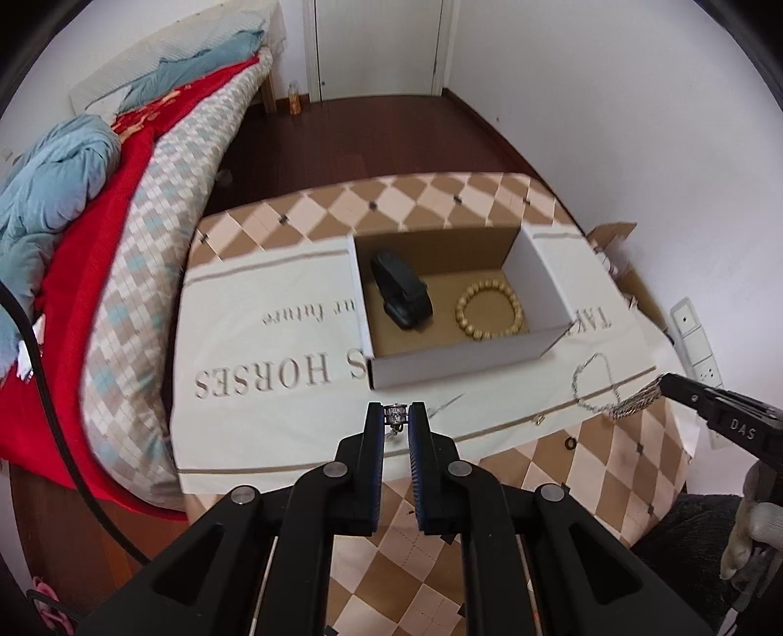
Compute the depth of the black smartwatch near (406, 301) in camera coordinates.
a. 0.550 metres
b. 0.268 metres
b. 0.268 metres
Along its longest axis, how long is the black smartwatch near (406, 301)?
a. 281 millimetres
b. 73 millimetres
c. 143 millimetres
b. 73 millimetres
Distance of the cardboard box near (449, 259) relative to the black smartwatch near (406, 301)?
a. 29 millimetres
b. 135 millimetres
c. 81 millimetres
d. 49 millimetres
c. 81 millimetres
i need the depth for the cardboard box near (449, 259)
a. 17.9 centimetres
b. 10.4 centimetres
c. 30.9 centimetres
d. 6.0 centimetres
c. 30.9 centimetres
